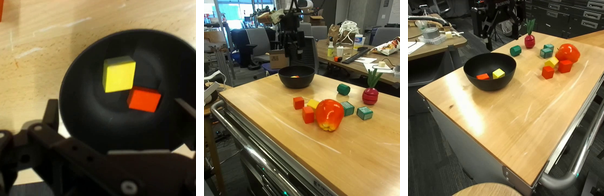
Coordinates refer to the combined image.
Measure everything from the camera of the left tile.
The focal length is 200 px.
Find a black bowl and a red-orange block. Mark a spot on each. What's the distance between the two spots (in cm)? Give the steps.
Black bowl: pixel (82, 111), depth ≈ 27.9 cm
Red-orange block: pixel (143, 101), depth ≈ 27.2 cm
Gap in the image plane ≈ 8.5 cm
Depth gap = 27.9 - 27.2 = 0.7 cm
Total distance = √(gap in the image plane² + depth gap²) = √(8.5² + 0.7²) = 8.5 cm
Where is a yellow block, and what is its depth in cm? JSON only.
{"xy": [120, 76], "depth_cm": 23.5}
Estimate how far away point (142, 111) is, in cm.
29.8
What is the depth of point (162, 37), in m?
0.204
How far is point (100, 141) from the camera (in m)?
0.276
